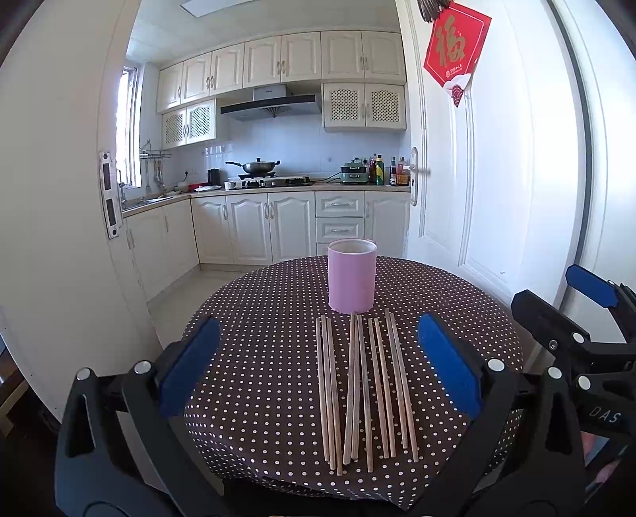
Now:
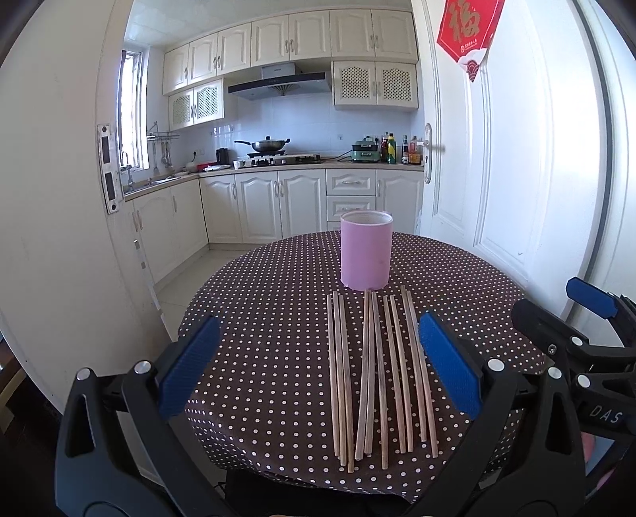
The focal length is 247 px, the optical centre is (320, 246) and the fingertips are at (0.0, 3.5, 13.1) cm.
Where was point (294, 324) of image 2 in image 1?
[286, 345]
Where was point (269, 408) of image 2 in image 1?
[264, 420]
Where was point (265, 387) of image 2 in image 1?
[260, 402]
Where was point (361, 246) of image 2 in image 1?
[347, 273]
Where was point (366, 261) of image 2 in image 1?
[352, 286]
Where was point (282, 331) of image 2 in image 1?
[274, 352]
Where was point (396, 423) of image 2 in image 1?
[380, 432]
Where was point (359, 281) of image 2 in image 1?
[345, 305]
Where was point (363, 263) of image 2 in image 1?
[349, 288]
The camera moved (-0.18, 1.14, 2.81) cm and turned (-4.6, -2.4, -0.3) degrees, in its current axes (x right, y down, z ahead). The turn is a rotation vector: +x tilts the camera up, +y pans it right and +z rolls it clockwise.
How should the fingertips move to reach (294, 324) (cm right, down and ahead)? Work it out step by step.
Same point in image 1: (286, 345)
Lens distortion: small
Corrected for the turn = (286, 345) rotated by (4.6, 2.4, 0.3) degrees = (297, 322)
Parallax in x = 297 - 294 = 3 px, too small to triangulate
Depth by eye ≈ 29.9 cm
Right of the camera ≈ -3.3 cm
Down from the camera ≈ 9.8 cm
From the fingertips = (right, down, depth) - fingertips = (-3.3, 9.8, 29.9) - (0.0, 3.5, 13.1) = (-3.3, 6.3, 16.8) cm
Between the fingers? no
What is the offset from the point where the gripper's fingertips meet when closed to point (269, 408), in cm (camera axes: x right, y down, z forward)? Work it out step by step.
Same point in image 1: (264, 420)
Lens distortion: too large to triangulate
Depth by eye ≈ 18.6 cm
Right of the camera ≈ -4.7 cm
Down from the camera ≈ 14.7 cm
From the fingertips = (right, down, depth) - fingertips = (-4.7, 14.7, 18.6) - (0.0, 3.5, 13.1) = (-4.7, 11.2, 5.5) cm
Between the fingers? no
